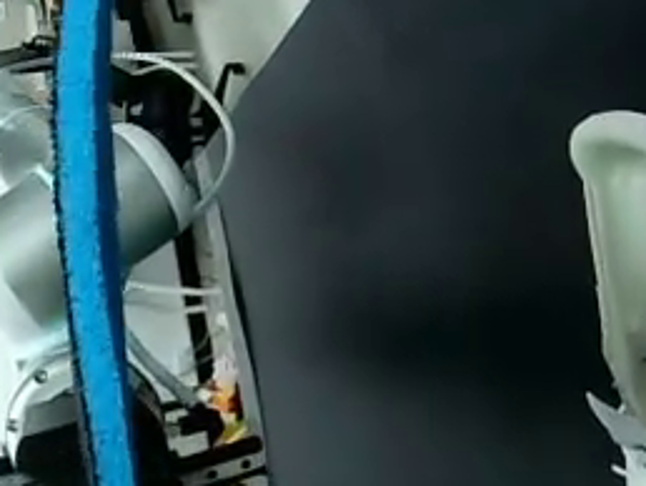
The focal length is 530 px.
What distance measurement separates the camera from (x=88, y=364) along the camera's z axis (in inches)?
2.52

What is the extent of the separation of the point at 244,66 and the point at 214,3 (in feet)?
1.706

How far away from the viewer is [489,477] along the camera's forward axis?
0.450 m

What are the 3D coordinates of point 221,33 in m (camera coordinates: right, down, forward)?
(-0.447, -1.133, 2.665)

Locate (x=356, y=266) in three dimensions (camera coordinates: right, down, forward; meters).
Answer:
(0.040, 0.027, 0.627)

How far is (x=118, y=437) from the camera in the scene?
0.064 m

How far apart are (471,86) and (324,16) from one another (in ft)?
0.806

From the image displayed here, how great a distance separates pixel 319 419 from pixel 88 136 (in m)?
0.704

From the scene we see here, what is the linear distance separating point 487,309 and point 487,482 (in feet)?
0.516

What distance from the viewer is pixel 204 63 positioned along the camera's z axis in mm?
2911

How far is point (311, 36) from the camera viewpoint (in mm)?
651

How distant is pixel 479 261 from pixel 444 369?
11.5cm

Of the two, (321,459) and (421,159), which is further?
(321,459)

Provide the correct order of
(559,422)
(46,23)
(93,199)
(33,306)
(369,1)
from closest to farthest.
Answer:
(93,199) < (33,306) < (559,422) < (369,1) < (46,23)

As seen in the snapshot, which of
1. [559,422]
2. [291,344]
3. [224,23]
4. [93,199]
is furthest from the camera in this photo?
[224,23]

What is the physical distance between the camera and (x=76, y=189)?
6.3 cm

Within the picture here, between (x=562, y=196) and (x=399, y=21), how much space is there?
9.56 inches

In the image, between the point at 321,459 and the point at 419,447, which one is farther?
the point at 321,459

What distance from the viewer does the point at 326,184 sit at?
2.189ft

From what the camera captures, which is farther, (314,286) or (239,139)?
(239,139)

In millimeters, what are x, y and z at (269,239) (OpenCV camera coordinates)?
(-82, -5, 817)

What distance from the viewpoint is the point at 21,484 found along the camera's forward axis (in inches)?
6.54

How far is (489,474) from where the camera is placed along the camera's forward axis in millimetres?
450
